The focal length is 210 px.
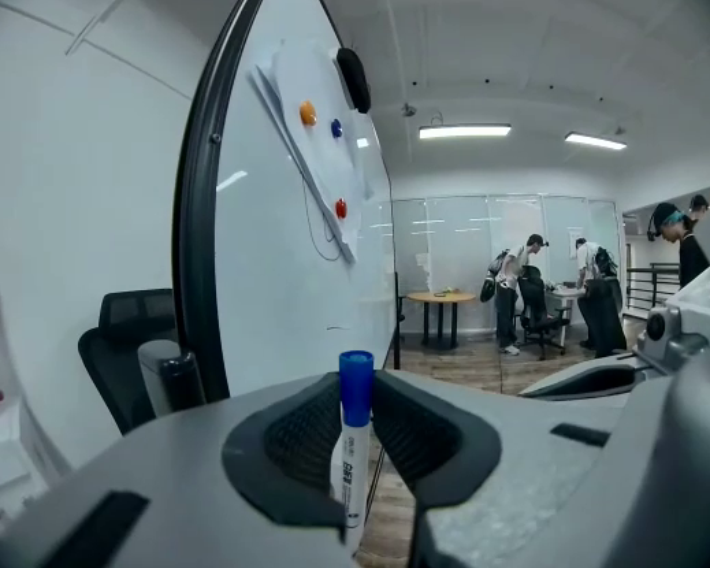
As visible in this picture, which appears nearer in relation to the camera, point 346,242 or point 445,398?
point 445,398

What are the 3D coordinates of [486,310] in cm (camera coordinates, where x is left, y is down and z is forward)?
(-218.5, 45.2, 311.4)

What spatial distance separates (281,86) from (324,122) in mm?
120

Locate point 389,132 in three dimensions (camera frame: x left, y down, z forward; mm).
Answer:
(-600, -2606, 3014)

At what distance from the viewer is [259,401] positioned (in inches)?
2.89

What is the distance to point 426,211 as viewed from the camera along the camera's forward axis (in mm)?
3280

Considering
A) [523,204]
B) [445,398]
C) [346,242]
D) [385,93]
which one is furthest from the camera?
[523,204]

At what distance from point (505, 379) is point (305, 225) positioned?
2493 mm

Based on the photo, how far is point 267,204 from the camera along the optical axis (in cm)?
14.5

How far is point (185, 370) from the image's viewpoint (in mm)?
73

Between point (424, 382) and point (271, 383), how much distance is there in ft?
0.38

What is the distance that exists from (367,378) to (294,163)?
0.19 m

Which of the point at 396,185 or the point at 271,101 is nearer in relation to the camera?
the point at 271,101

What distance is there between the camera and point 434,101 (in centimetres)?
241.5

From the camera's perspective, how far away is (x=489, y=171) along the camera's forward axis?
115.48 inches

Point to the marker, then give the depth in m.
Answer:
[350,457], 0.116 m

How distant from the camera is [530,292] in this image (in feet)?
6.91

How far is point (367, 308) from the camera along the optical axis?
47.3cm
